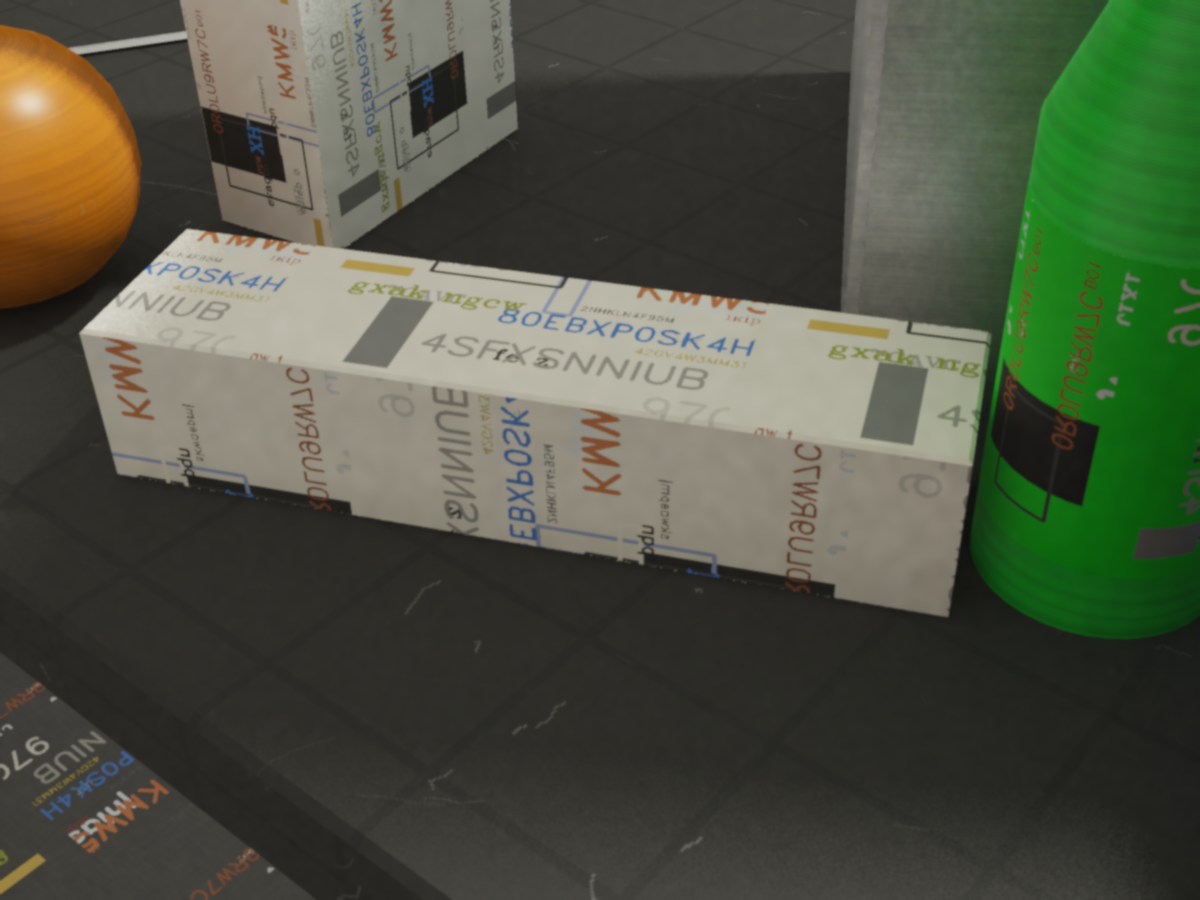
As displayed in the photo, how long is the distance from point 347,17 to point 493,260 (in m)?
0.072

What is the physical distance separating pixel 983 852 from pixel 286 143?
9.86 inches

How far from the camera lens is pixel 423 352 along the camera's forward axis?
294 millimetres

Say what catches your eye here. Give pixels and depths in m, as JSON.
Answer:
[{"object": "box", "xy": [552, 412], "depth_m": 0.282}]

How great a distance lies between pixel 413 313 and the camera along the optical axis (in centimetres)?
30.6

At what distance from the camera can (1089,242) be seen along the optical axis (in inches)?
9.43

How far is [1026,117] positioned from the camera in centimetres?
29.4

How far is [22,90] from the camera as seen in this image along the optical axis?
0.347 m

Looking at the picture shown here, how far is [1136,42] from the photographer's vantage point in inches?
8.93

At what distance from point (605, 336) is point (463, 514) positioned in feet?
0.152

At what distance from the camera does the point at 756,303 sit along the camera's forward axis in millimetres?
306

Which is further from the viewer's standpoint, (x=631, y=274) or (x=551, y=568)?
(x=631, y=274)

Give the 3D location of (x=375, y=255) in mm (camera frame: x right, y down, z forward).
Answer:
(-49, -42, 326)

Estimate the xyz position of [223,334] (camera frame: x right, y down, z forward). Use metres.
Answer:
(-0.076, -0.023, 0.301)

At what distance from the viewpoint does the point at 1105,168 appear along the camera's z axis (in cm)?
23.2

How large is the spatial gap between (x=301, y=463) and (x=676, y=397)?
8.2 cm

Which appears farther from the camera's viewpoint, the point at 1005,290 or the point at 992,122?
the point at 1005,290
